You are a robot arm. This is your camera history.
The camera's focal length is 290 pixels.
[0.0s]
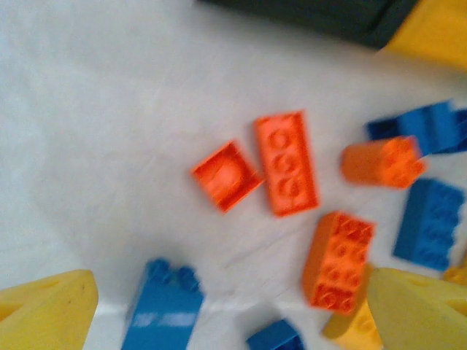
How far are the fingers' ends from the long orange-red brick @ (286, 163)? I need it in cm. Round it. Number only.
11
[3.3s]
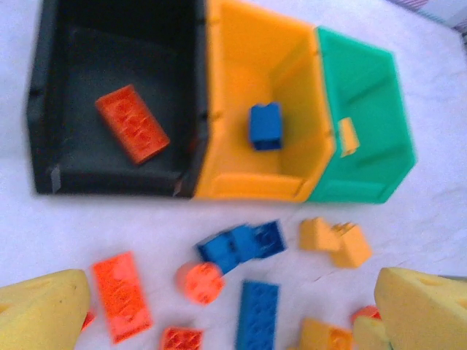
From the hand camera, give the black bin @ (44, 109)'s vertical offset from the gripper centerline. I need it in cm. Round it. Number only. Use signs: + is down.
-3
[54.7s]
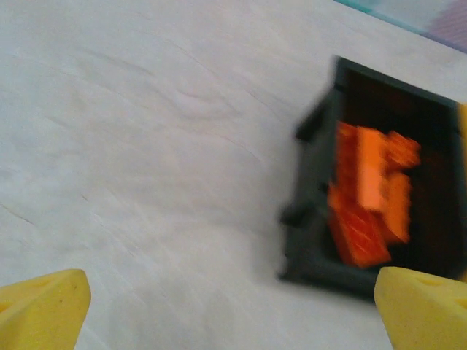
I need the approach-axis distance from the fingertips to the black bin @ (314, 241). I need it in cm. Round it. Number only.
8
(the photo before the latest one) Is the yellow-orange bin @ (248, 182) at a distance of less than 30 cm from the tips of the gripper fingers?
Yes
